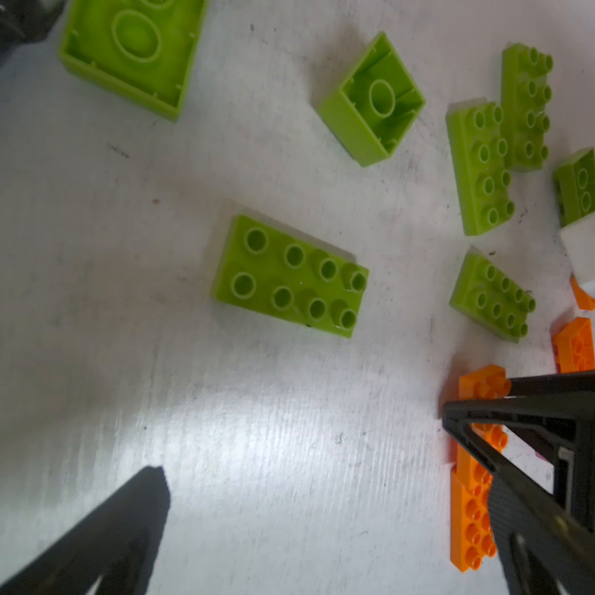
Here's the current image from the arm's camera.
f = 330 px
How far across, left or right, is the small green square brick near 372,108 from the jaws?
0.017 meters to the right
Left or right: which way must the jaws travel to line up with the orange brick near 573,348?
Right
How far away along the pointing direction is the orange brick near 573,348 from the gripper fingertips?
0.144 meters
